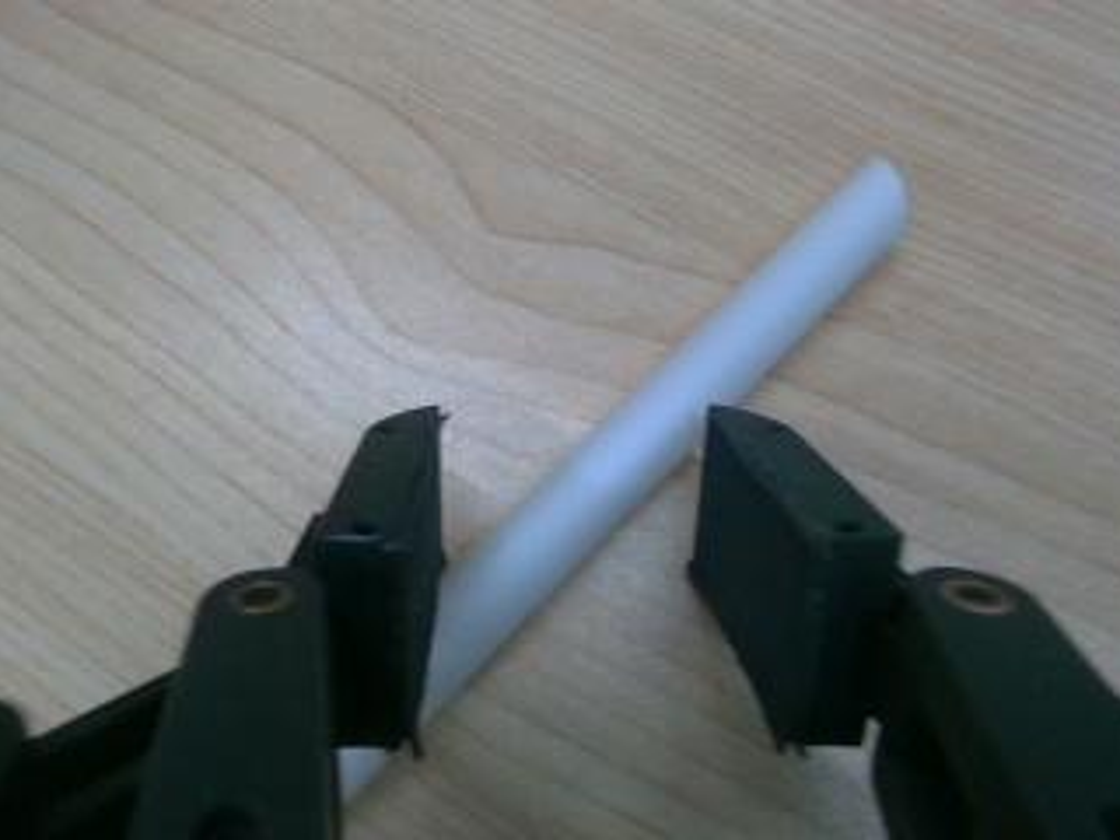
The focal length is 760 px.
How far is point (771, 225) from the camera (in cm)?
12.8
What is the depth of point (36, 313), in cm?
13.5
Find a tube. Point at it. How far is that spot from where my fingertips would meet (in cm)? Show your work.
Where the fingertips would meet: at (569, 463), depth ≈ 11.2 cm
Tube: at (715, 369), depth ≈ 11.4 cm
Forward = object depth - fingertip depth = 11.4 - 11.2 = 0.2 cm
Right of the fingertips ≈ 2.2 cm
Down from the fingertips ≈ -1.4 cm
Total distance = sqrt(forward^2 + right^2 + down^2) = sqrt(0.2^2 + 2.2^2 + (-1.4)^2) = 2.6 cm
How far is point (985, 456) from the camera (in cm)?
11.2
